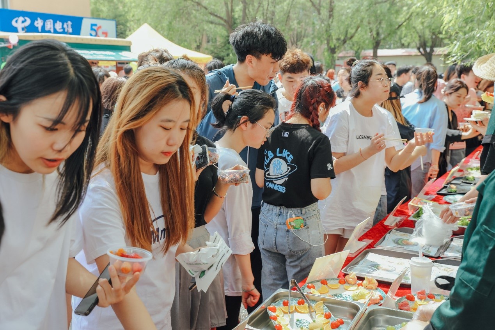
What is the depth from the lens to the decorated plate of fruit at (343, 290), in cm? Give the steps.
Opposite edges: (306, 283), (385, 296)
Real span across the line of sight ≈ 35.8 cm
Apparent span = √((385 - 306)² + (296 - 283)²) = 80 px
Focal length ≈ 460 px
Distance from the camera = focal length · real span / apparent span = 460 · 35.8 / 80 = 205.8 cm
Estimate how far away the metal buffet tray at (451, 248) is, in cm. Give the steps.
Opposite edges: (455, 236), (455, 265)
Real span across the line of sight ≈ 16.4 cm
Apparent span = 265 - 236 = 29 px
Distance from the camera = focal length · real span / apparent span = 460 · 16.4 / 29 = 260.1 cm
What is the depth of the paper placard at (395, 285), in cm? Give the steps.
Opposite edges: (406, 267), (394, 308)
Real span across the line of sight ≈ 17.4 cm
Apparent span = √((406 - 394)² + (308 - 267)²) = 43 px
Distance from the camera = focal length · real span / apparent span = 460 · 17.4 / 43 = 186.1 cm
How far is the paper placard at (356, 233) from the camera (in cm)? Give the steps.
Opposite edges: (369, 216), (350, 253)
Real span across the line of sight ≈ 21.9 cm
Apparent span = √((369 - 350)² + (253 - 216)²) = 42 px
Distance from the camera = focal length · real span / apparent span = 460 · 21.9 / 42 = 239.9 cm
